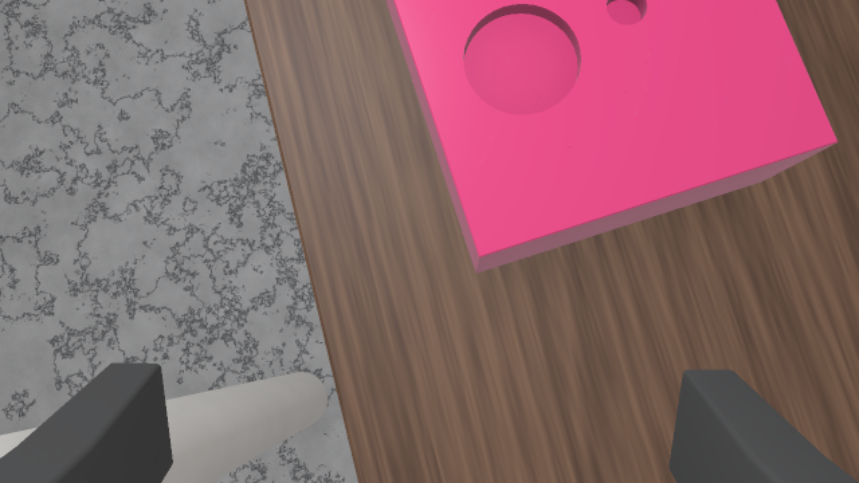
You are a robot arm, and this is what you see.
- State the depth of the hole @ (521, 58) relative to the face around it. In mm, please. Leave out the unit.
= 8
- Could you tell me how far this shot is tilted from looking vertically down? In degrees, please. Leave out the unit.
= 9
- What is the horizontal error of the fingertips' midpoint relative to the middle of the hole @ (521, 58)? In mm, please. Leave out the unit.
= 134
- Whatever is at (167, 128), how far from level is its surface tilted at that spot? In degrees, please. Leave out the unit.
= 0
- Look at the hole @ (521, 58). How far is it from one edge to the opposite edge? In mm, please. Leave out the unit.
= 49
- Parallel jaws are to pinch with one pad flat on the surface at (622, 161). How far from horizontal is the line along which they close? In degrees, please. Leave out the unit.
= 90
